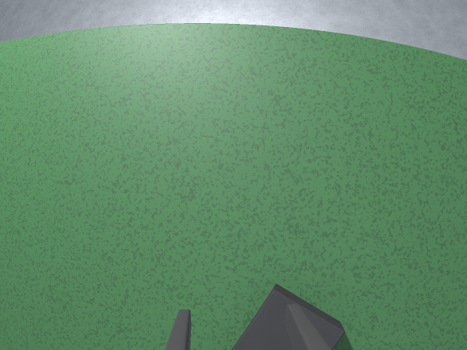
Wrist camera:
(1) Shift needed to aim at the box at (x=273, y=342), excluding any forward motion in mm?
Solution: right: 40 and down: 82
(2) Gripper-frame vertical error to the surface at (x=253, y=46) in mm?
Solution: up: 172
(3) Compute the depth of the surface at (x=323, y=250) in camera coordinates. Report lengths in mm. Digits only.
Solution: 282
